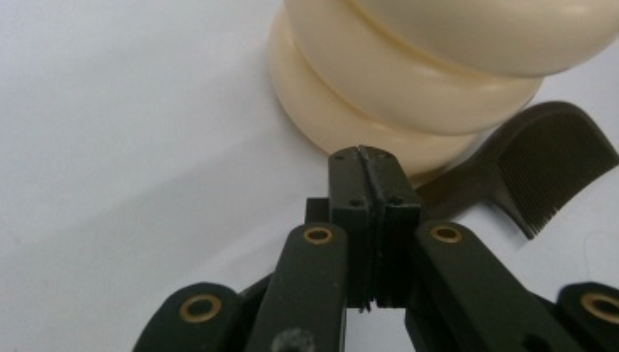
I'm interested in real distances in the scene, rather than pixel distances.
- the point at <470, 26>–the point at <219, 26> distance: 4.9 in
- sensor-to-point at <470, 26> distance: 3.4 in
- camera distance the point at <559, 123> minus the point at <39, 319>: 3.6 in
- far object the point at <47, 17> vs the point at <539, 155>: the point at <539, 155>
- depth of the point at <221, 64>: 6.5 in
- est. distance the point at <539, 155> to the point at <47, 17>: 9.2 in
